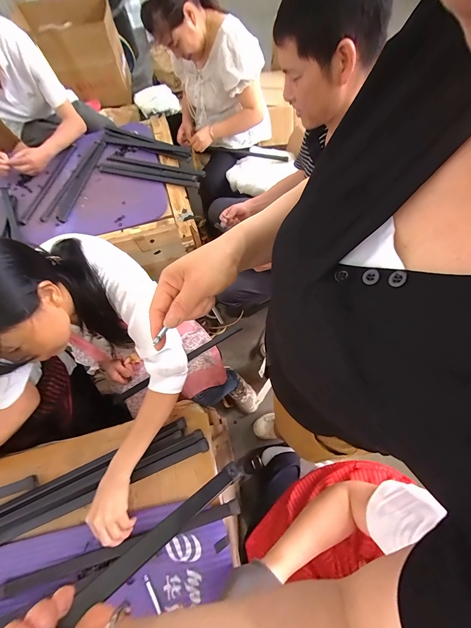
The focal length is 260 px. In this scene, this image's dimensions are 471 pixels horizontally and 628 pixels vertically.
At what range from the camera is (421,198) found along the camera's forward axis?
0.552ft

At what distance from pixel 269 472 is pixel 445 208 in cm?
104.8

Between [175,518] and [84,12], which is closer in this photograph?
[175,518]

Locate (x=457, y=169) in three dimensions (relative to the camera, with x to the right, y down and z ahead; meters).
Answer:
(0.131, -0.086, 0.154)

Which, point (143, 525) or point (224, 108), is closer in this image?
point (143, 525)

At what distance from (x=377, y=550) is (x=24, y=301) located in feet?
2.535

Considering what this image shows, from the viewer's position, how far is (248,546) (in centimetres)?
73.8

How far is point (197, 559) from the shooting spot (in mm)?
465

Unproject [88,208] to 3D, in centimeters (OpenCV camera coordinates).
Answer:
(-57.2, -41.2, 101.3)

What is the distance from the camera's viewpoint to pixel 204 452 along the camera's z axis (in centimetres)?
53.1

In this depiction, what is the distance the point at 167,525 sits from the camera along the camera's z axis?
11.29 inches

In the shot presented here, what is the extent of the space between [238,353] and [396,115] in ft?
3.650

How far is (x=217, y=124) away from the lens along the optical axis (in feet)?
3.757

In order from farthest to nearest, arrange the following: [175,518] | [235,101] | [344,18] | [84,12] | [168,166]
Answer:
[84,12] > [235,101] > [168,166] > [344,18] > [175,518]

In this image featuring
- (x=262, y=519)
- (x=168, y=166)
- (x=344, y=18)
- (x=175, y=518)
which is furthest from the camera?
(x=168, y=166)

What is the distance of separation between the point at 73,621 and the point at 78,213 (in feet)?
3.660

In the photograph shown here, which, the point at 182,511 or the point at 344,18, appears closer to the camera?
the point at 182,511

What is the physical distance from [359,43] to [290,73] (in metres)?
0.127

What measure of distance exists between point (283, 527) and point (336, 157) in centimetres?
87.4

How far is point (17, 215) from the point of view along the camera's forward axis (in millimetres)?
988

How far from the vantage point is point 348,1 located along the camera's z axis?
0.429 meters

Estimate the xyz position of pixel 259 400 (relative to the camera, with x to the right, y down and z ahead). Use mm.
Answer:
(47, 172, 515)

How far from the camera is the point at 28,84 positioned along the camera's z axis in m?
1.139
